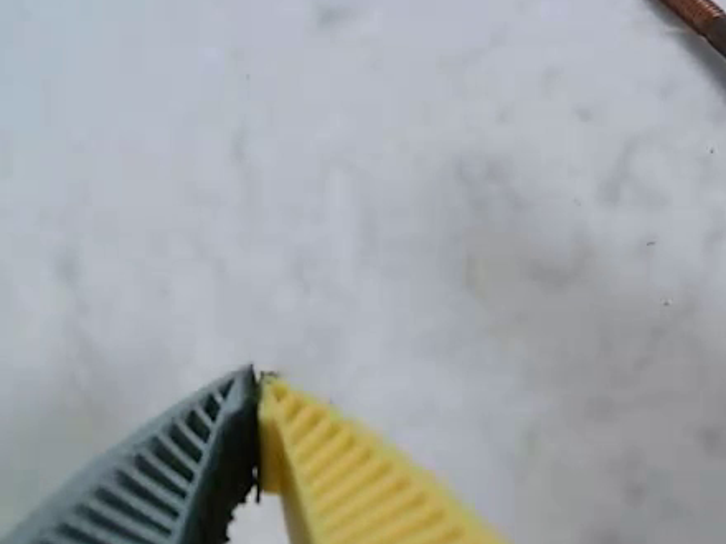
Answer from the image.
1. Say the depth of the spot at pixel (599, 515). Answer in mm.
The spot at pixel (599, 515) sits about 177 millimetres away.
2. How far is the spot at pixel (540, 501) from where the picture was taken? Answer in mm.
Roughly 178 millimetres from the viewpoint.
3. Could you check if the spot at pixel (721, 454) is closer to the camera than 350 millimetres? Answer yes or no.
Yes
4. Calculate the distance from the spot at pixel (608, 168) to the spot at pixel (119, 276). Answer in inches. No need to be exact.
About 6 inches.
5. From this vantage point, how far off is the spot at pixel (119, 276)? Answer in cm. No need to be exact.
20 centimetres.
